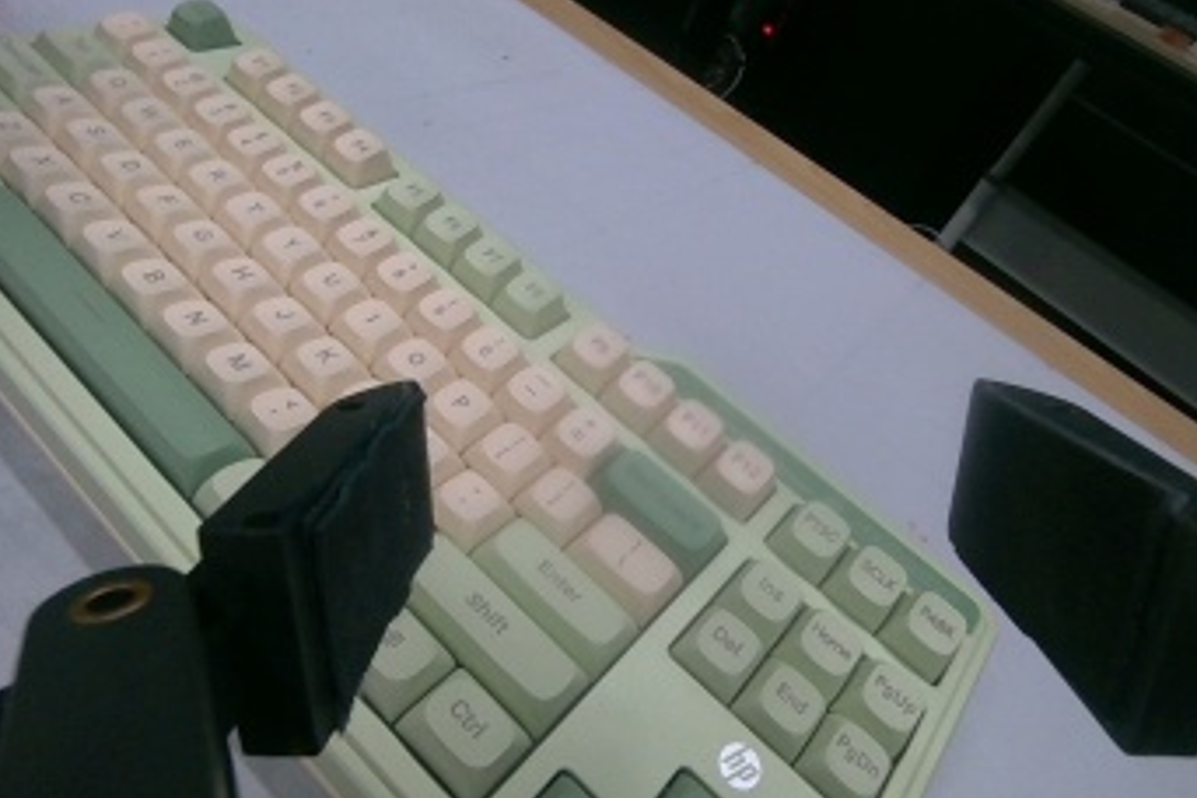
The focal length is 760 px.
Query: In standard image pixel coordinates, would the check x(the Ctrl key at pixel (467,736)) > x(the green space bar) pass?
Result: Yes.
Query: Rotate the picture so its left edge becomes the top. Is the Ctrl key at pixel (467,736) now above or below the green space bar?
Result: Below.
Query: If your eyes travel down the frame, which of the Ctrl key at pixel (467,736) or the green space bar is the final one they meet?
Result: The Ctrl key.
